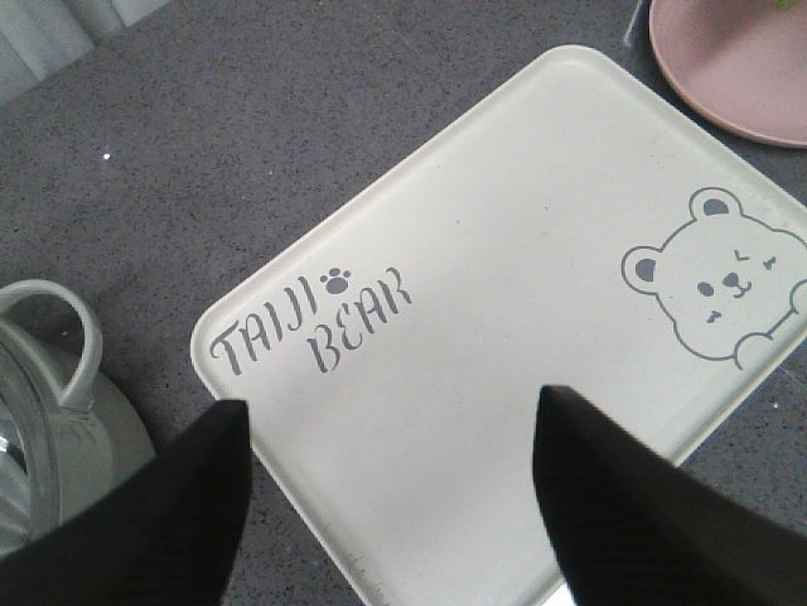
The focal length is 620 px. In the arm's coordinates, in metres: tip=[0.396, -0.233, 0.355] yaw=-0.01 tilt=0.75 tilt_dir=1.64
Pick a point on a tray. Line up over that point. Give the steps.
Tray: at (573, 239)
Spot straight below the gripper: (409, 491)
Error right in the picture ≈ 0.114 m
Error up in the picture ≈ 0.166 m
Picture right, in the arm's axes = (cos(yaw), sin(yaw)) = (cos(-0.01), sin(-0.01)) = (1.000, -0.010)
Picture up, in the arm's axes = (-sin(yaw), cos(yaw)) = (0.010, 1.000)
Move = error right × picture right + error up × picture up = 0.114 × (1.000, -0.010) + 0.166 × (0.010, 1.000) = (0.116, 0.165) m
New position = tip + move = (0.396, -0.233) + (0.116, 0.165) = (0.512, -0.068) m
Length of the move = √(0.116² + 0.165²) = 0.202 m
Lined up already (within 0.02 m)? 0.202 ≥ 0.02, so no
